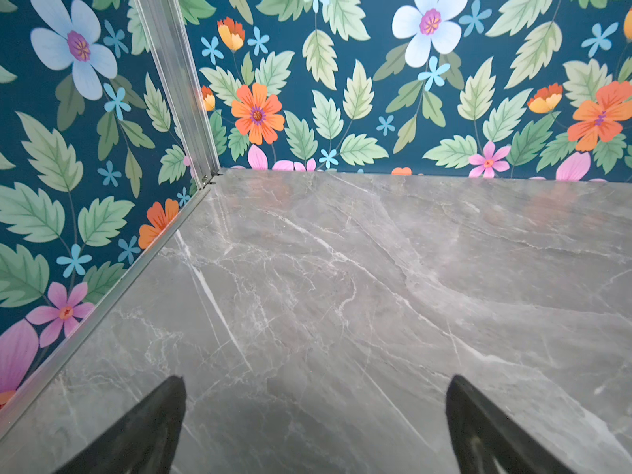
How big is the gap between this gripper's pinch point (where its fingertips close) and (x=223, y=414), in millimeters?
120

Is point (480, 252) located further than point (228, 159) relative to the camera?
No

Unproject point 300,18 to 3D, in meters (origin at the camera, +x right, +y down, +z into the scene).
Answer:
(-0.022, -0.281, 0.366)

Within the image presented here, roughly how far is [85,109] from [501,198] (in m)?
0.510

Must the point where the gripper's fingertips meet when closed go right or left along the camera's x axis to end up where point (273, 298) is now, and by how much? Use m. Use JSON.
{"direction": "left", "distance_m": 0.040}

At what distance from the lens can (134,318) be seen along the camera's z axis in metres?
0.241

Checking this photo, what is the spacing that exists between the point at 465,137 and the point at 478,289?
0.268m

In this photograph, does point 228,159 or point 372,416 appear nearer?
point 372,416

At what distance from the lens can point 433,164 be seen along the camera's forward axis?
44.3 cm

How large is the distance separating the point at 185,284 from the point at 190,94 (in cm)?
31.7

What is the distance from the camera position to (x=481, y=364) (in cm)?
19.4

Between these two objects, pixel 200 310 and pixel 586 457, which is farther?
pixel 200 310

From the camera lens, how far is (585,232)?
11.68 inches

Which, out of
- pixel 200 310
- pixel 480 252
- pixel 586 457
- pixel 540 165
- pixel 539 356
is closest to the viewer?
pixel 586 457

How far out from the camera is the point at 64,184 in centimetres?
27.1

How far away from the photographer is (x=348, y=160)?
1.525 ft

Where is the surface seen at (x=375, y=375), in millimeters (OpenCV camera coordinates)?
(43, 95, 191)

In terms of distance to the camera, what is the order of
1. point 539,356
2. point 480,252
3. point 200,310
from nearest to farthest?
point 539,356
point 200,310
point 480,252

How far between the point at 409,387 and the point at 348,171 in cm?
35.8

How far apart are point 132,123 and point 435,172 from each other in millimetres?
454

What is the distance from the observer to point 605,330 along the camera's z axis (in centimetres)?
20.9

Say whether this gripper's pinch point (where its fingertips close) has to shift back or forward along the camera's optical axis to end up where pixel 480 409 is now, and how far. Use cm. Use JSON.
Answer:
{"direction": "back", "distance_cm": 2.0}

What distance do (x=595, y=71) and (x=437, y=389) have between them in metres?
0.438

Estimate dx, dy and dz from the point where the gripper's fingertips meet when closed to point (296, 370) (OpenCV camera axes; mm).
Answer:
(-15, 42, 103)

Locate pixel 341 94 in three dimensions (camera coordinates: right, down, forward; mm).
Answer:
(39, -206, 410)

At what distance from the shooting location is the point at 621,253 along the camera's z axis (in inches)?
10.64

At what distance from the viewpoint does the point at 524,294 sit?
237 mm
